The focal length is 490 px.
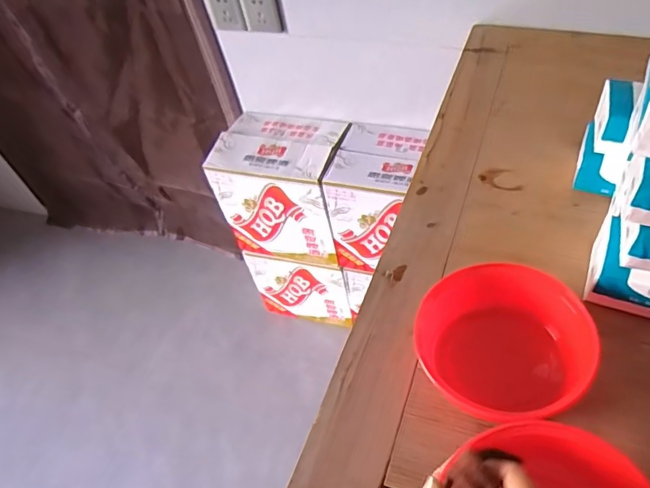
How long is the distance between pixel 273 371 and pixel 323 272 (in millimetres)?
365

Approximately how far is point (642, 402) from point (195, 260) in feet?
5.291

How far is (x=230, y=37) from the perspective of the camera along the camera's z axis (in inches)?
48.78

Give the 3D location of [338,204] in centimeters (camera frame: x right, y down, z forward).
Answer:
(3.9, -8.6, 116.2)

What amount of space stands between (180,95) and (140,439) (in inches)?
38.14

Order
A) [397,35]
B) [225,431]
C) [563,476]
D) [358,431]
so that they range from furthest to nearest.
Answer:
[225,431]
[397,35]
[358,431]
[563,476]

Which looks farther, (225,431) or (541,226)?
(225,431)

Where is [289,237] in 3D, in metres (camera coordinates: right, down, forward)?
(-0.083, -0.010, 1.325)

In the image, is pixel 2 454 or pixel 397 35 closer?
pixel 397 35

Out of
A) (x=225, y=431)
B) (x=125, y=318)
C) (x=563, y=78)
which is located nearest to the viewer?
(x=563, y=78)

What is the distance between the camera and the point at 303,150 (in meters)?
1.211

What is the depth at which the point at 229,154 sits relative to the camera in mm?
1257

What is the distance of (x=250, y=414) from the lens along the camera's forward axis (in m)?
1.426

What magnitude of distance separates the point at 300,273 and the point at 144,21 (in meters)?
0.722

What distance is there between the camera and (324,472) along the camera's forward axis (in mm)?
433

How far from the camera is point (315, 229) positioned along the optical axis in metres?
1.257

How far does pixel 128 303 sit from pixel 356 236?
984 mm

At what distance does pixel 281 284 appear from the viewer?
1.503 meters

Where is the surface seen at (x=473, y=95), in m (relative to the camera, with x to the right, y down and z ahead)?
(0.249, -0.241, 0.808)

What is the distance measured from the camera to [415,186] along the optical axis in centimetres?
67.7

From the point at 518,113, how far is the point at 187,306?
1303 mm

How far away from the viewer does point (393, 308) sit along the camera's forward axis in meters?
0.544

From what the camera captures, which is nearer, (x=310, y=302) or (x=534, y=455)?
(x=534, y=455)
